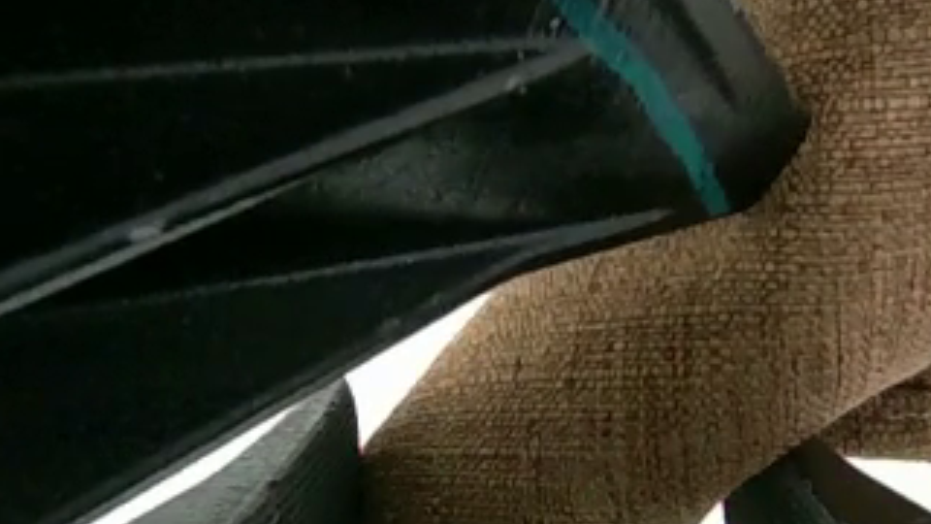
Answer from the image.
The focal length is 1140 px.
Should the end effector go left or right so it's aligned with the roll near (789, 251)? The roll near (789, 251) is positioned to the gripper's right.
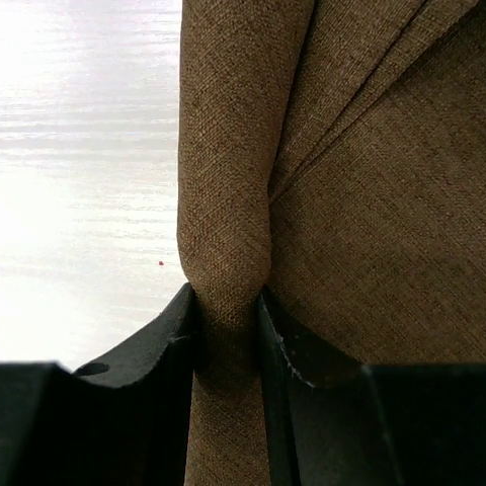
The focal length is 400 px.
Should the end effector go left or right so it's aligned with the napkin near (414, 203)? The napkin near (414, 203) is positioned to the gripper's right.
